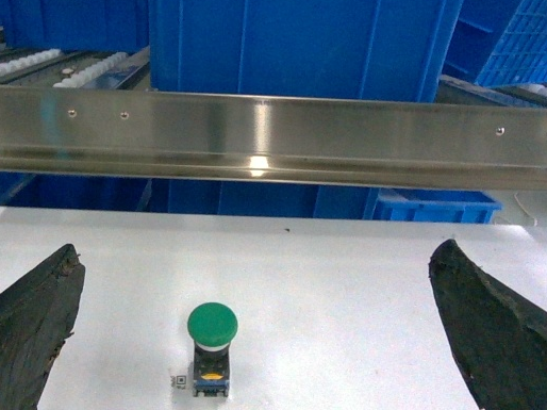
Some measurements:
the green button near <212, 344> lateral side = left
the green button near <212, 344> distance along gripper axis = 5 in
